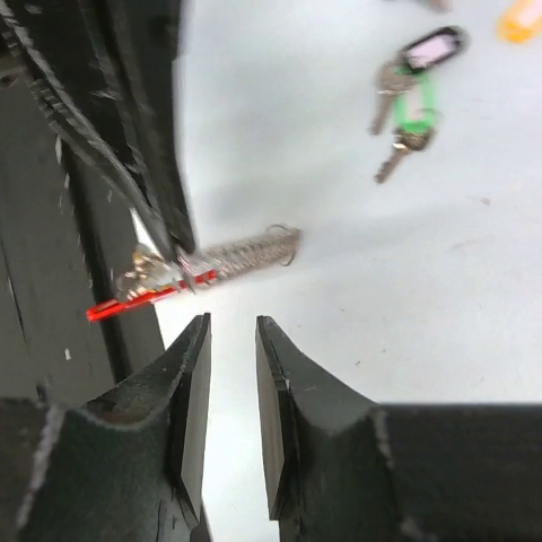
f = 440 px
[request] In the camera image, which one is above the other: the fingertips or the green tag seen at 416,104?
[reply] The green tag seen at 416,104
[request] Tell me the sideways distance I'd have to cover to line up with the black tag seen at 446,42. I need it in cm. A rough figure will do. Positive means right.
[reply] +15
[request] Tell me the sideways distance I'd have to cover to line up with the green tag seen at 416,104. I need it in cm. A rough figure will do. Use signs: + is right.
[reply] +13
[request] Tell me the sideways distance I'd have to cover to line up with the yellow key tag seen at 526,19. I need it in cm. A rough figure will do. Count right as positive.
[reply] +20
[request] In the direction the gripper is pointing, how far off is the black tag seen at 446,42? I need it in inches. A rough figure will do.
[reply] 9
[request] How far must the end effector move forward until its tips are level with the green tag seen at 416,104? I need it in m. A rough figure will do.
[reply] 0.20
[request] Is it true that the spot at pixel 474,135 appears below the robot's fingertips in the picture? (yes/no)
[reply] No
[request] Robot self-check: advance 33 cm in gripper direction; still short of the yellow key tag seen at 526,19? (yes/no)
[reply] No
